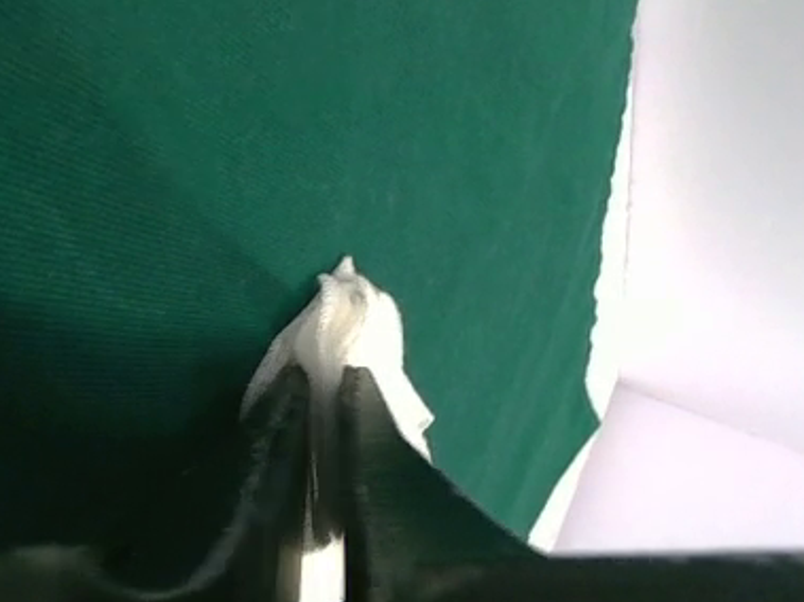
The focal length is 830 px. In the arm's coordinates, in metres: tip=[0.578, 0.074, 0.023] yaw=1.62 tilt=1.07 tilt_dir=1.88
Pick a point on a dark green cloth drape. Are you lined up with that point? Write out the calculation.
Dark green cloth drape: at (94, 28)
Where the gripper would land if it went straight down: (302, 363)
Gap right in the picture ≈ -0.034 m
Gap up in the picture ≈ 0.075 m
Picture right, in the arm's axes = (cos(yaw), sin(yaw)) = (cos(1.62), sin(1.62)) = (-0.049, 0.999)
Picture up, in the arm's axes = (-sin(yaw), cos(yaw)) = (-0.999, -0.049)
Move = gap right × picture right + gap up × picture up = -0.034 × (-0.049, 0.999) + 0.075 × (-0.999, -0.049) = (-0.073, -0.038) m
New position = tip + move = (0.578, 0.074) + (-0.073, -0.038) = (0.505, 0.036) m
Distance to move = √((-0.073)² + (-0.038)²) = 0.082 m
Lined up (within 0.02 m)? 0.082 ≥ 0.02, so no
